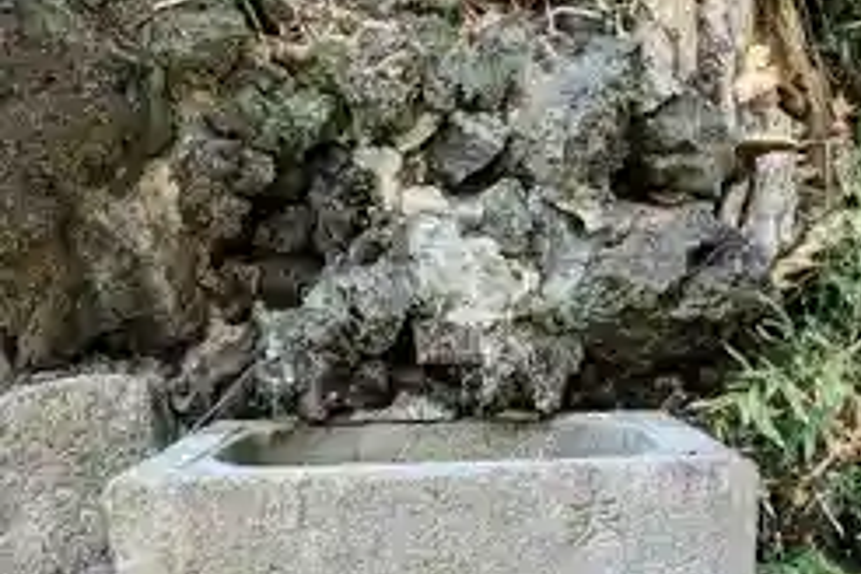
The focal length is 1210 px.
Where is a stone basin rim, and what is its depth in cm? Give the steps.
Pixel: (428, 449)
Edges: (113, 484), (729, 449)
Apparent size = sqrt((729 - 113)**2 + (484 - 449)**2) = 617 px
Physical size ~ 83.8 cm
Depth = focal length * physical size / apparent size = 1210 * 83.8 / 617 = 164.3 cm
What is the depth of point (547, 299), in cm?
165.0
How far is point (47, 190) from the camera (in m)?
1.692
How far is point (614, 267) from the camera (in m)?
1.657
